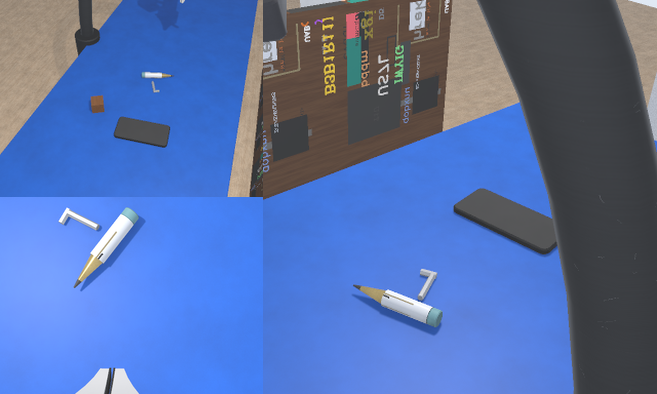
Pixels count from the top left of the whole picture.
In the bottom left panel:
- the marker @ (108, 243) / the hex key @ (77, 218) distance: 5.2 cm
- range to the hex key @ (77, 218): 34.5 cm
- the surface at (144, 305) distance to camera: 32.2 cm
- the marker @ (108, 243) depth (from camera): 32.3 cm
